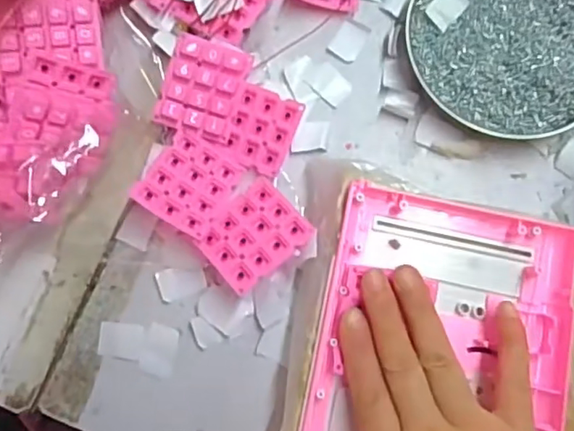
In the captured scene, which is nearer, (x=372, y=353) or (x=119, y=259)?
(x=372, y=353)

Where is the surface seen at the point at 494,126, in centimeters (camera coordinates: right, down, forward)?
(13.6, -6.0, 36.7)

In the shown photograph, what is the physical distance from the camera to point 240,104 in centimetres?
35.8

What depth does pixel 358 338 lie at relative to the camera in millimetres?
315

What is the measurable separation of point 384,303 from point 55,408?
209 millimetres

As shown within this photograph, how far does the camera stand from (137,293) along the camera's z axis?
0.37 m

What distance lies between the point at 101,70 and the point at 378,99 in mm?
178

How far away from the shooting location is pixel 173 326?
36.2 centimetres

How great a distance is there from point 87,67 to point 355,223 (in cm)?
17.9

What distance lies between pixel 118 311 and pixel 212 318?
0.06 metres

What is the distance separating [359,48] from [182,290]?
198 millimetres

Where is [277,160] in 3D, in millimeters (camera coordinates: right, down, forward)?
(-6, -37, 362)

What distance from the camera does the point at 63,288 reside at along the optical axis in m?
0.36

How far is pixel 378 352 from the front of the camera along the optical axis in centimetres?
31.0

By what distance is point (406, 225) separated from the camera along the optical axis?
1.111 feet

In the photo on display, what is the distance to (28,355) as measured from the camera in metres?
0.35

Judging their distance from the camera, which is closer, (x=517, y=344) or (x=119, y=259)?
(x=517, y=344)

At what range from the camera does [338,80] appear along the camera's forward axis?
0.38 m

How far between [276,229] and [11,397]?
185 millimetres

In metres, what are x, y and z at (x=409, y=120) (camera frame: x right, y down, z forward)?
(0.081, -0.065, 0.374)
